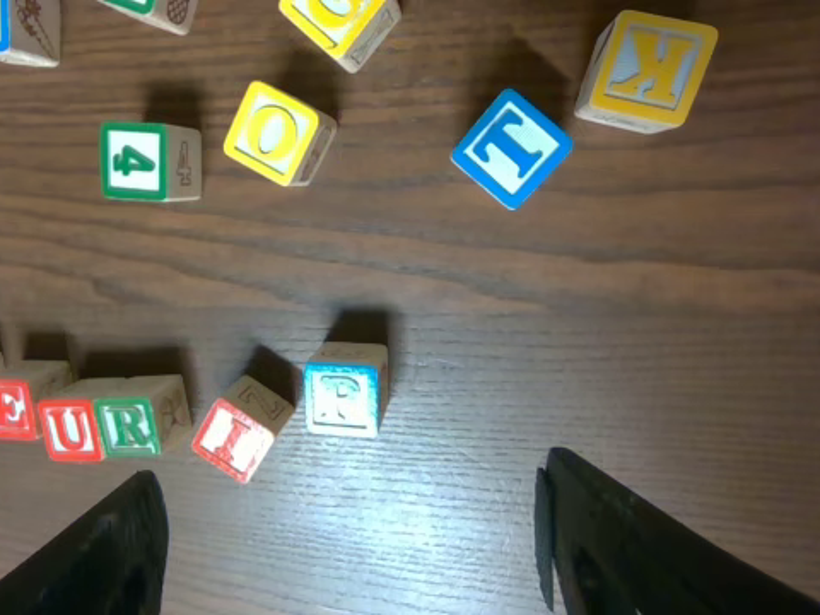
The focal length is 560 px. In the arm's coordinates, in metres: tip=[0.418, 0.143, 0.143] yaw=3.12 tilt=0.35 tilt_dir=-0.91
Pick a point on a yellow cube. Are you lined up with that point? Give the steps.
Yellow cube: at (281, 135)
Where the gripper would land: (417, 331)
Offset right in the picture ≈ -0.050 m
Offset up in the picture ≈ 0.079 m
Picture right, in the arm's axes = (cos(yaw), sin(yaw)) = (cos(3.12), sin(3.12)) = (-1.000, 0.022)
Picture up, in the arm's axes = (-sin(yaw), cos(yaw)) = (-0.022, -1.000)
Move = offset right * picture right + offset up * picture up = -0.050 * (-1.000, 0.022) + 0.079 * (-0.022, -1.000) = (0.048, -0.080) m
Target = tip + move = (0.418, 0.143) + (0.048, -0.080) = (0.466, 0.063) m
Length of the move = sqrt(0.048^2 + (-0.080)^2) = 0.093 m
Lined up (within 0.02 m)? 0.093 >= 0.02, so no
